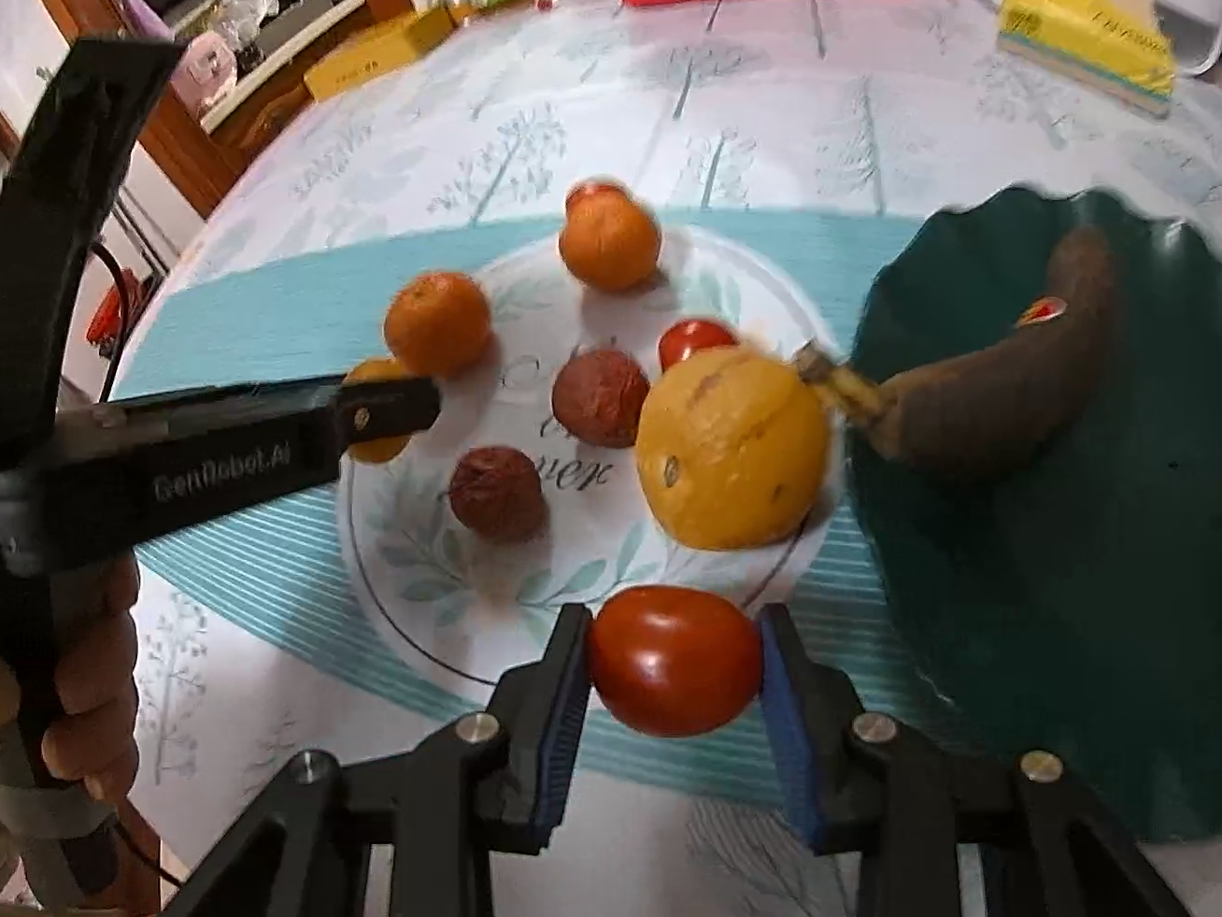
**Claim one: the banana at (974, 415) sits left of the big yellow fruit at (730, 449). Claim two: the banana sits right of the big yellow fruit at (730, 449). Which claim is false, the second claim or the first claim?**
the first claim

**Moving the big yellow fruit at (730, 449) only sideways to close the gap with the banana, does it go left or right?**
right

